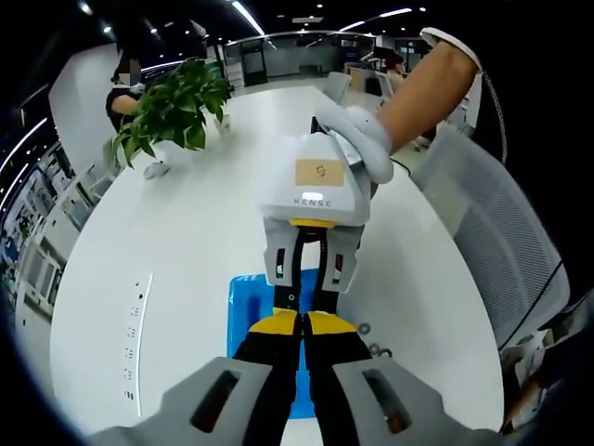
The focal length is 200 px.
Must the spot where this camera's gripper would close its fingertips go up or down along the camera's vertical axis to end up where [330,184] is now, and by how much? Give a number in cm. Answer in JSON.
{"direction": "up", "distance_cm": 7.9}

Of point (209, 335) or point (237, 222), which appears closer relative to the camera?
point (209, 335)

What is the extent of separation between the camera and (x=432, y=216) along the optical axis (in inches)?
12.91

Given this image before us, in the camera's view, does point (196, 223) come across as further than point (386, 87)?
No

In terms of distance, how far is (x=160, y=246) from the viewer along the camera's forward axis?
0.330 m

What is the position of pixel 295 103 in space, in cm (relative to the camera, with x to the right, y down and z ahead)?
(-3.0, -65.8, 93.2)

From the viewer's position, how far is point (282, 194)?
0.334 feet

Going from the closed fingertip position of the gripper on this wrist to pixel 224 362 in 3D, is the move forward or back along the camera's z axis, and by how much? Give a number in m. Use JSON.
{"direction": "back", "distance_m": 0.063}

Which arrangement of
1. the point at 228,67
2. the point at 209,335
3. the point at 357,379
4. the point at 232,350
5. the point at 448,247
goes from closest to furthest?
the point at 357,379 < the point at 232,350 < the point at 209,335 < the point at 448,247 < the point at 228,67

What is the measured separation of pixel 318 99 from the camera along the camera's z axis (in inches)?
38.32

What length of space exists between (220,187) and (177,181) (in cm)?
18.3

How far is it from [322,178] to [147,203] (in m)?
0.573

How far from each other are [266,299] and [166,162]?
590 millimetres

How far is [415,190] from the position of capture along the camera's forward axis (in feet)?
1.251

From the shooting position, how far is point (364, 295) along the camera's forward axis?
0.809 feet

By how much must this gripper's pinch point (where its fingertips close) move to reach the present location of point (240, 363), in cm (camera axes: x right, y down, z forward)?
(-2.4, -1.0, -6.2)

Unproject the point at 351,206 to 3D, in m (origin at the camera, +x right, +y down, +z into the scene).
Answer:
(0.026, -0.009, 0.099)

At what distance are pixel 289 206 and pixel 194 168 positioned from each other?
0.564 metres

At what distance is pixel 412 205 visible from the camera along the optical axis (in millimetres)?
352

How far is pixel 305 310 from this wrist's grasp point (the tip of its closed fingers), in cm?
13.5

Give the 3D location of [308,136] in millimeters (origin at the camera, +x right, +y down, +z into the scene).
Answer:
(5, -52, 109)

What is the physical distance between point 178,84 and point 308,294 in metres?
0.621

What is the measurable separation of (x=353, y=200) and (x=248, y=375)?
0.299ft

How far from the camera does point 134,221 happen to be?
395mm

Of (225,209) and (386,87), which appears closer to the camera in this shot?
(225,209)

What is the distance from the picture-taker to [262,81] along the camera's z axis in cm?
529.5

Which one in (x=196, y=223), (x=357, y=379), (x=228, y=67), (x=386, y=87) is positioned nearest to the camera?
(x=357, y=379)
